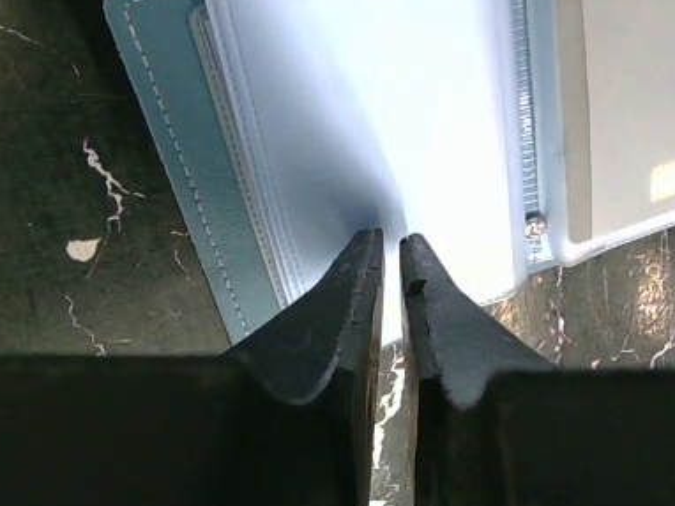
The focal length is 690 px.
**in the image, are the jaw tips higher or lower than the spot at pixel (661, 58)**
lower

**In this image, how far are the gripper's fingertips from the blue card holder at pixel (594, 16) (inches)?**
2.6 inches

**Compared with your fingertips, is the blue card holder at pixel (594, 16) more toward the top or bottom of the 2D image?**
top

